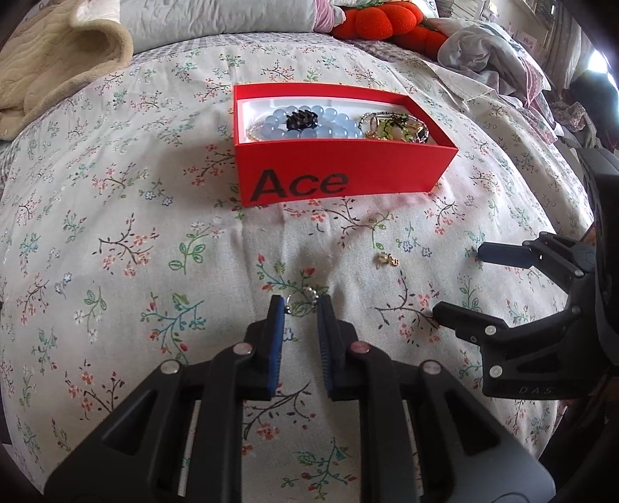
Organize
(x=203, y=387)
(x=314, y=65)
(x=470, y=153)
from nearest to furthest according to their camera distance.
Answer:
(x=203, y=387)
(x=470, y=153)
(x=314, y=65)

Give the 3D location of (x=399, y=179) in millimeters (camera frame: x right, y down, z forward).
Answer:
(82, -53, 180)

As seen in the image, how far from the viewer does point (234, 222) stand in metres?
0.167

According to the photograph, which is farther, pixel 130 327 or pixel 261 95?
pixel 261 95

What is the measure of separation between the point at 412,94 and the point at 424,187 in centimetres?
30.7

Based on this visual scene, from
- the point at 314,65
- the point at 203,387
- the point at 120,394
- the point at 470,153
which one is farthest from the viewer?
the point at 314,65

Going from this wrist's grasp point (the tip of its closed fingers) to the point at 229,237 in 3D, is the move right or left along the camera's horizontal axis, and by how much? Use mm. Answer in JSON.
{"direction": "left", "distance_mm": 48}

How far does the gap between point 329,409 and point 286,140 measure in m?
0.156

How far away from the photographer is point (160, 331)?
12.2 centimetres

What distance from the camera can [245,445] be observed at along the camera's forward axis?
0.301 feet

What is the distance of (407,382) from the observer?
6.3 centimetres

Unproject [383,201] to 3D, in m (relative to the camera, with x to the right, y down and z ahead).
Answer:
(0.070, -0.036, 0.188)

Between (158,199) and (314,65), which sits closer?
(158,199)

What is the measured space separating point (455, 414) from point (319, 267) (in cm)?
11.5

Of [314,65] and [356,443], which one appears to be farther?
[314,65]

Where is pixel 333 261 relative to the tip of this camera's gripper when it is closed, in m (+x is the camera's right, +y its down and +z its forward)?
(0.022, -0.024, 0.020)

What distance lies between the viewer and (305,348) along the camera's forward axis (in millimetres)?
130

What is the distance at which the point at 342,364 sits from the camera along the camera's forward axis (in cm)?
7.3

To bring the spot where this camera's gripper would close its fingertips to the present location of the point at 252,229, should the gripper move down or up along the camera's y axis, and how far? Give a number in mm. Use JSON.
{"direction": "up", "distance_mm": 45}

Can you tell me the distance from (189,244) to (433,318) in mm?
174

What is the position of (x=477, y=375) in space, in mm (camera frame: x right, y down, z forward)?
(120, 89, 108)

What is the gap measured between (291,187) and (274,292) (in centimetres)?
7.3

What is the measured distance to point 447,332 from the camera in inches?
5.12

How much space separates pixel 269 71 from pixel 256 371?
0.413 metres

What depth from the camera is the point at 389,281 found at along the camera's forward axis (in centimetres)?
14.9

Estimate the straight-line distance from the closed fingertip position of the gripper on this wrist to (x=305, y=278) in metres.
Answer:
0.023

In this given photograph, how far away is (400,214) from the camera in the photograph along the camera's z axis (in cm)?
17.2
